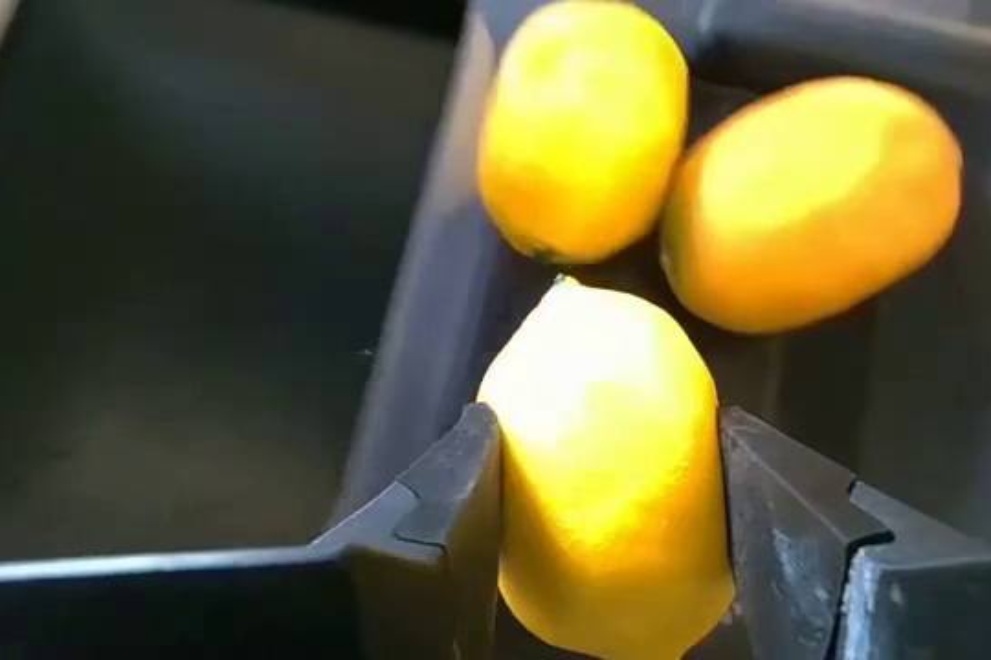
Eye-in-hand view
Query: Which would be the incorrect pick if the instruction was 'take the one on the left in this view', the yellow fruit at pixel (815, 202) or the lemon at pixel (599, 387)?
Result: The yellow fruit.
Query: If some code reports x(the lemon) < x(the yellow fruit at pixel (815, 202)) for this photo, which way across the image, right or left, does its x-axis run?
Result: Right.
